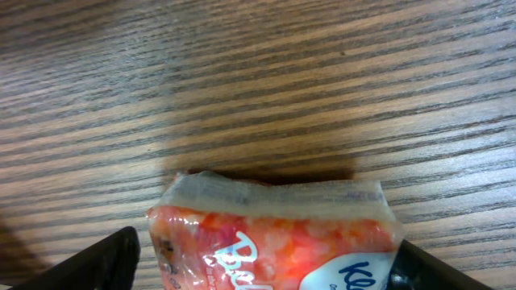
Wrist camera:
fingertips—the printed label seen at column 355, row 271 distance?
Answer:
3.7 centimeters
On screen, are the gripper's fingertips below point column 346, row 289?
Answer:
no
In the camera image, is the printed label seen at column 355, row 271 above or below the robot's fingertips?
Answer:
below
